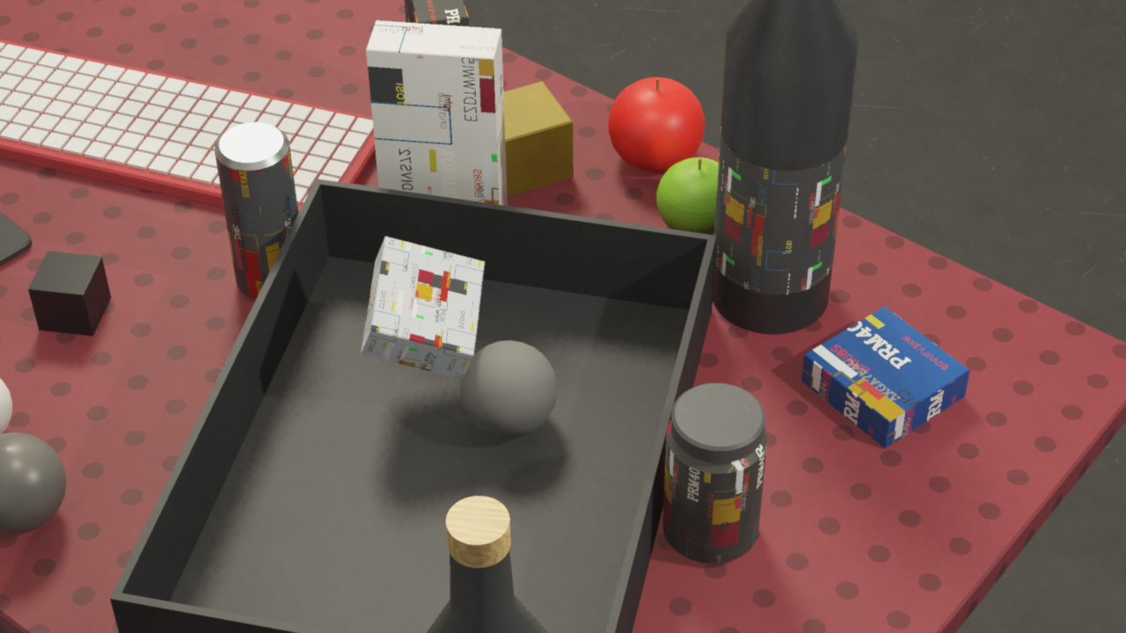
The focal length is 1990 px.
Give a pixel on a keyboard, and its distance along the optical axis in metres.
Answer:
(158, 125), 1.610 metres

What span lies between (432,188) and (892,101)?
128.1 cm

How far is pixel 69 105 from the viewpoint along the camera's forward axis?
162.9 centimetres

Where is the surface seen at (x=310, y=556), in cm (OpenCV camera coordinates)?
(-16.5, 15.7, 130.4)

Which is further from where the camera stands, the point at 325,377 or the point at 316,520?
the point at 325,377

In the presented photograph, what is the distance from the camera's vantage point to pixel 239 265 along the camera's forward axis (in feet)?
4.797

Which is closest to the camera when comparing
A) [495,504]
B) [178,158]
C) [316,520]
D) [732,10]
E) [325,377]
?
[495,504]

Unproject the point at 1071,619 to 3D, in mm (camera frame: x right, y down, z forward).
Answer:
(518, 309, 2025)

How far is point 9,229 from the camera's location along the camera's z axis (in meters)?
1.532

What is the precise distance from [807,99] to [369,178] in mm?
423

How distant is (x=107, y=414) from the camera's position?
1.401 meters

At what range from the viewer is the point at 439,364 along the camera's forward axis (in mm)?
1347

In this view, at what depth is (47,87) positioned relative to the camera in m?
1.647

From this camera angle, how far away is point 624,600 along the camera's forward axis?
1.190 m

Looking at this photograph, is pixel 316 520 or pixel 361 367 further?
pixel 361 367

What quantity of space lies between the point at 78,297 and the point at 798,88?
1.763 ft

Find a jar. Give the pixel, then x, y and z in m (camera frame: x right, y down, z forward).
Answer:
(714,473), at (0.094, 0.097, 1.232)

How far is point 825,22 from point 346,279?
16.74 inches

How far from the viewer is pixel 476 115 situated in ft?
4.734
